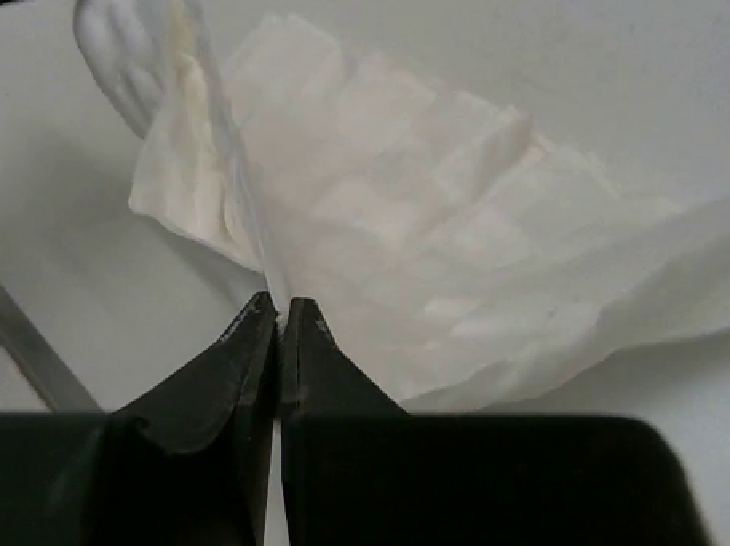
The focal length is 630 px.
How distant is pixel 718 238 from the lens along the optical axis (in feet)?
1.200

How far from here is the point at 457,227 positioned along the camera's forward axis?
408 mm

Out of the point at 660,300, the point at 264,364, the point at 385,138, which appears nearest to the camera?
the point at 264,364

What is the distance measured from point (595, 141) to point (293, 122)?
21.8cm

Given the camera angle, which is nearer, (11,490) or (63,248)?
(11,490)

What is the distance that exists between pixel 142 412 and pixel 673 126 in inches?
16.49

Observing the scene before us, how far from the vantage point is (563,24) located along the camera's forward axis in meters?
0.463

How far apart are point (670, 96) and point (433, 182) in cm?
16.3

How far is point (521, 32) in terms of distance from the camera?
0.469 meters

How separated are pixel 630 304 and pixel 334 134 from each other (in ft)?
0.764

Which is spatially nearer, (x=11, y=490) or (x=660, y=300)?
(x=11, y=490)

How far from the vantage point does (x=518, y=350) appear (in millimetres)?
361

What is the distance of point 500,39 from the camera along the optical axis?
0.472m

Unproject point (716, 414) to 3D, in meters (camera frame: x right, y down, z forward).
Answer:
(0.187, 0.075, 0.355)

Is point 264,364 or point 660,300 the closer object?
point 264,364

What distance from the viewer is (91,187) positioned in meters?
0.526

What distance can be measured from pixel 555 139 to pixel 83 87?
0.429m

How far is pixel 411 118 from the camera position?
0.453 meters

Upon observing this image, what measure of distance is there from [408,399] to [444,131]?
0.188 metres

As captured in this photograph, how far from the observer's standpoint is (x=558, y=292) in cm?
37.0

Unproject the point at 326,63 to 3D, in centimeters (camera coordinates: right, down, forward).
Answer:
(-3.1, -16.9, 49.8)

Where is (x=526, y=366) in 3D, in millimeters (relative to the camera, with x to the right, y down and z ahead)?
(88, 51, 358)

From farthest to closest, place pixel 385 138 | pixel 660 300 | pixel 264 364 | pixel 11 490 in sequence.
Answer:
pixel 385 138, pixel 660 300, pixel 264 364, pixel 11 490
